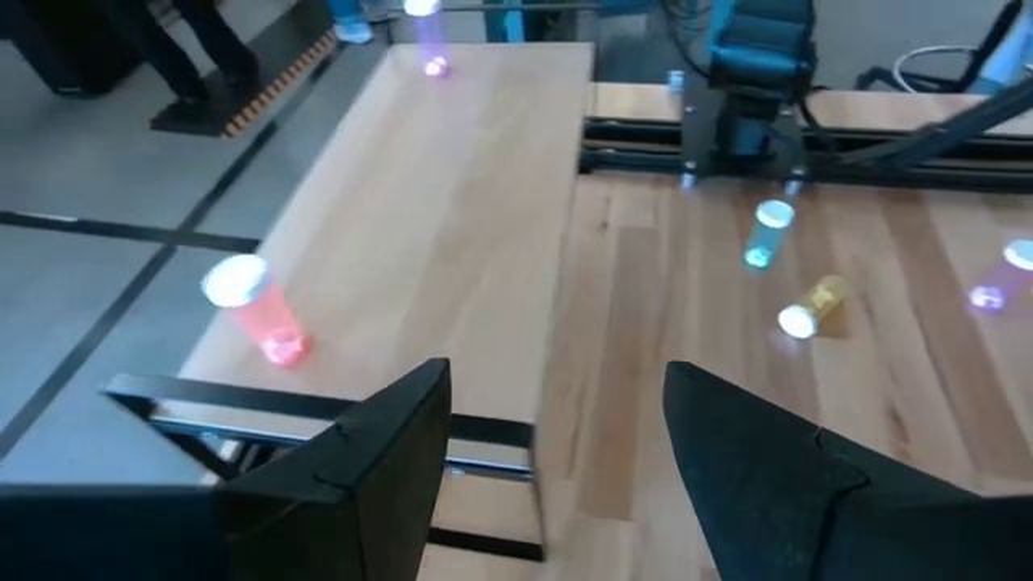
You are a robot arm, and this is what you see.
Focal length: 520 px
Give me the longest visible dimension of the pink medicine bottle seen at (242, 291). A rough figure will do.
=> Approximately 7 cm.
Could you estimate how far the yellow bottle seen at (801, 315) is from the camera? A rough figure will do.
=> It's 42 cm away.
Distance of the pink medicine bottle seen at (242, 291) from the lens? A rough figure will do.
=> 24 cm.
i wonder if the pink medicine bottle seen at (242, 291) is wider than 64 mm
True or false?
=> False
